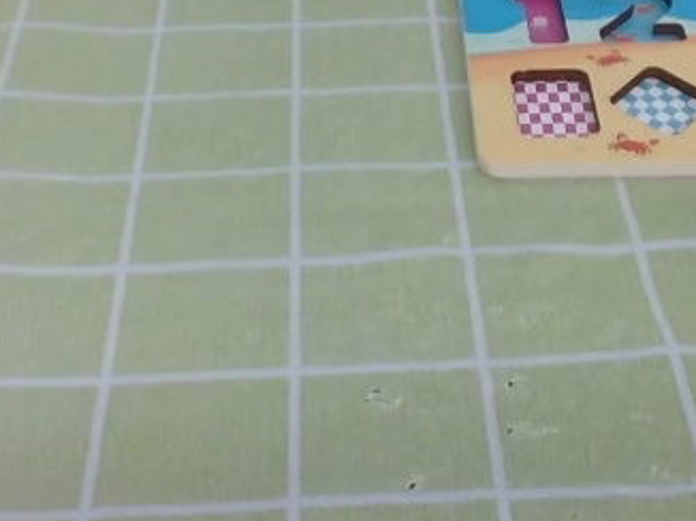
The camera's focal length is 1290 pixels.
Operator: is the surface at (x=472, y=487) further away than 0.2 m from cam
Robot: Yes
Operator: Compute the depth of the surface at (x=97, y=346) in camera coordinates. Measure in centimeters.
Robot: About 33.3 cm
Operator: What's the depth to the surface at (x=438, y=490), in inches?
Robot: About 11.8 in
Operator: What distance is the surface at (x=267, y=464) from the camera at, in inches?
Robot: About 12.0 in
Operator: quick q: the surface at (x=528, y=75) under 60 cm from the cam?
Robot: Yes
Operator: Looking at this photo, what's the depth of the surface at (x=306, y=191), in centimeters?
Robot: About 37.5 cm
